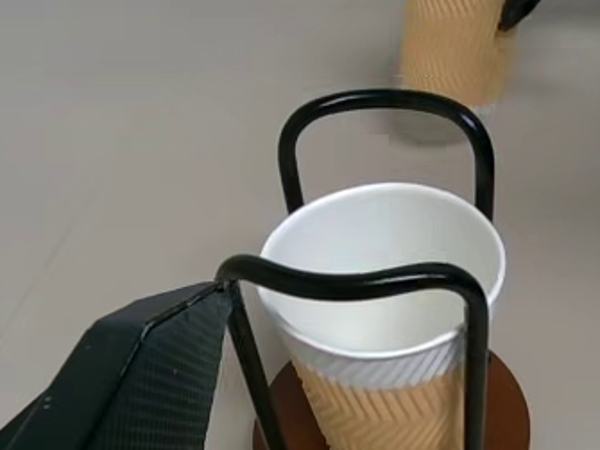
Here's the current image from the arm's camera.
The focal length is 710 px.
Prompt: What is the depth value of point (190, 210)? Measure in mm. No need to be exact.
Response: 396 mm

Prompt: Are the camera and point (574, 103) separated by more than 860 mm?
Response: no

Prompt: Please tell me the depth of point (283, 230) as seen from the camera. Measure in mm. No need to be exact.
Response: 222 mm

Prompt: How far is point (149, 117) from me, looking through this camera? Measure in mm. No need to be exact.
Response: 483 mm

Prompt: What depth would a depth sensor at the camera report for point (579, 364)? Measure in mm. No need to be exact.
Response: 274 mm

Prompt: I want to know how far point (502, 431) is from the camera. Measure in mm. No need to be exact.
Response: 248 mm

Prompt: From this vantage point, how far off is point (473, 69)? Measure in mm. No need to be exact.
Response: 394 mm

